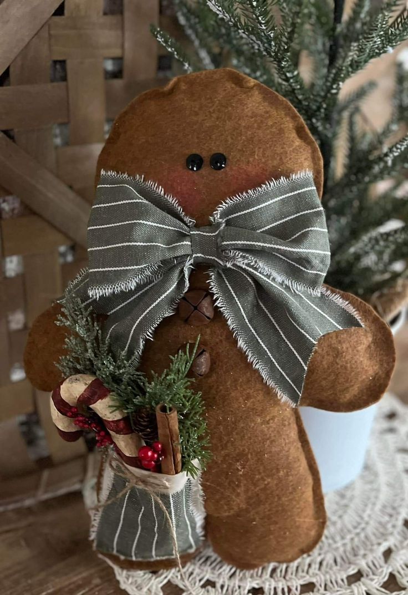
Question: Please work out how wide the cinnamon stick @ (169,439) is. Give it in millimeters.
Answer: 13 millimeters.

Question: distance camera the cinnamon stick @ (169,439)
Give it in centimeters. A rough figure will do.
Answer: 55 centimeters.

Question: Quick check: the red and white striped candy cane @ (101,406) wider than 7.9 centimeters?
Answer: No.

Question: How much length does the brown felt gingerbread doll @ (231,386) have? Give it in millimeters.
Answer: 345 millimeters.

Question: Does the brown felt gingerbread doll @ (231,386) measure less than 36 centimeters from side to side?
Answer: Yes.

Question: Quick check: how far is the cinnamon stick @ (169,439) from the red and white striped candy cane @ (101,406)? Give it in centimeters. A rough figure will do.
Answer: 5 centimeters.

